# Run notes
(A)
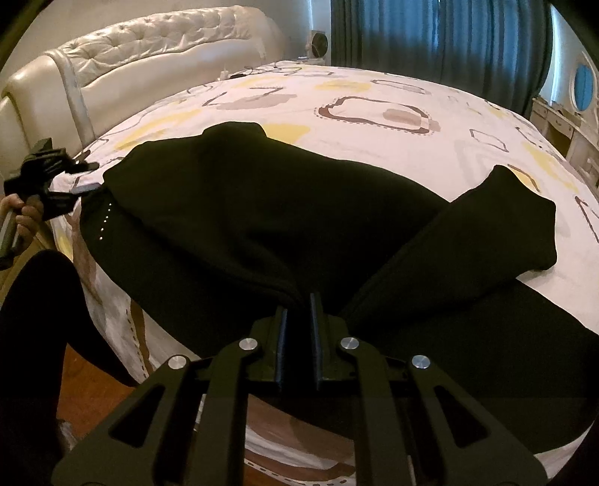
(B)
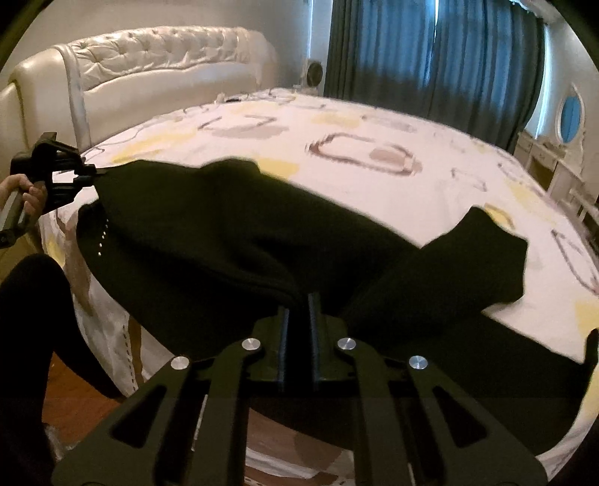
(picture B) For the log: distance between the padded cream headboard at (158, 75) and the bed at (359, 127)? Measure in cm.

96.9cm

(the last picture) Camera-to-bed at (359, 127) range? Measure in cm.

71.8cm

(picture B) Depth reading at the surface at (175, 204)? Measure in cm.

23.6cm

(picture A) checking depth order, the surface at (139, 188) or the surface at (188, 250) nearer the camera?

the surface at (188, 250)

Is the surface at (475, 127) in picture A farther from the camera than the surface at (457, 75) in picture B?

no

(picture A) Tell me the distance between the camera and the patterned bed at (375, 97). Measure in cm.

54.2cm

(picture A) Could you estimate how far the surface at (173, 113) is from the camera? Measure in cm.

60.8cm

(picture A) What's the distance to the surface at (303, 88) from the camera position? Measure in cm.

64.3cm

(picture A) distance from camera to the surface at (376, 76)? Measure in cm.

90.8cm

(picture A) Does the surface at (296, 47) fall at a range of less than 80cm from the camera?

no

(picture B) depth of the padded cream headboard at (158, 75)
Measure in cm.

72.5cm

